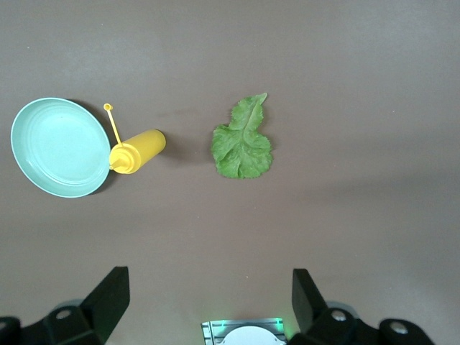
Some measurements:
<question>Looking at a transparency of this image from its reverse side, is the plate near (60, 141) to the right or left?</question>
<answer>right</answer>
<question>To slide the plate near (60, 141) toward the centre of the photo, which side of it should you push on, left or right?</question>
<answer>left</answer>
